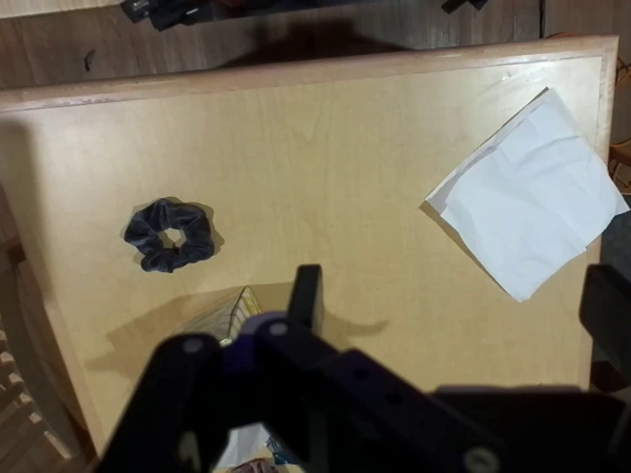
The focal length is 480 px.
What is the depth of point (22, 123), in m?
0.55
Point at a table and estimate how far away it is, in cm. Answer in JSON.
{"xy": [336, 165], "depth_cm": 59.3}
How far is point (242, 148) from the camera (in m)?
0.58
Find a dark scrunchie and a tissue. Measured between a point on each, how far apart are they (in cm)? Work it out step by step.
Dark scrunchie: at (146, 234), depth ≈ 58.8 cm
Tissue: at (533, 203), depth ≈ 62.2 cm
Difference in the image plane ≈ 48.5 cm
Depth difference = 62.2 − 58.8 = 3.4 cm
Straight-line distance = √(difference in the image plane² + depth difference²) = √(48.5² + 3.4²) = 48.6 cm
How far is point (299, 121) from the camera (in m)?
0.57
